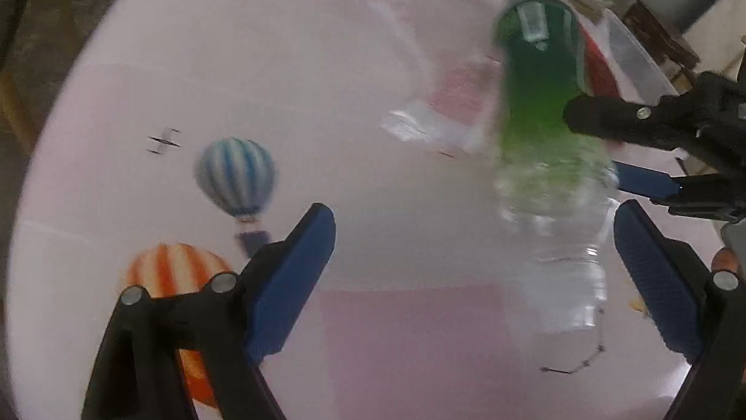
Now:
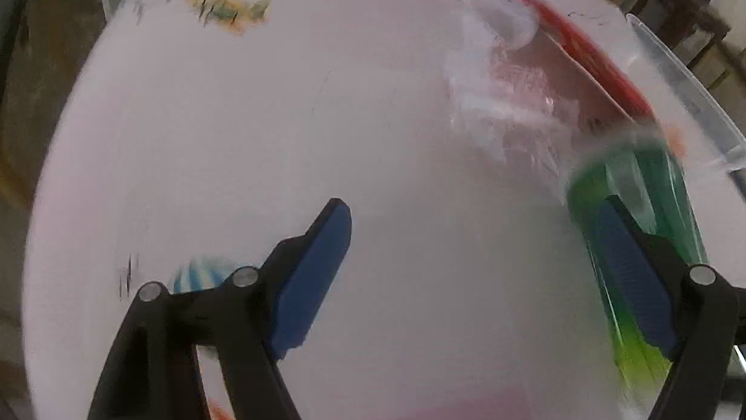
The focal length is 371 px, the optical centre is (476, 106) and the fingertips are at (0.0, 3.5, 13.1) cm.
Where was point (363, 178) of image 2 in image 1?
[370, 121]
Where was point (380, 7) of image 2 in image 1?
out of view
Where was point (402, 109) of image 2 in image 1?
[409, 69]
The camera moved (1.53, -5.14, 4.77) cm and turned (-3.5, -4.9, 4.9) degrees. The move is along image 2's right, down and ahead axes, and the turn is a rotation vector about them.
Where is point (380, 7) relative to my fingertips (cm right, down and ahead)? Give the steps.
Same point in image 1: out of view, so can't triangulate
Estimated depth ≈ 30.1 cm
Right of the camera ≈ -8.1 cm
Down from the camera ≈ -8.5 cm
Offset = (right, down, depth) - fingertips = (-8.1, -8.5, 30.1) - (0.0, 3.5, 13.1) = (-8.1, -12.0, 17.0) cm
Would the fingertips close on that exact spot? no
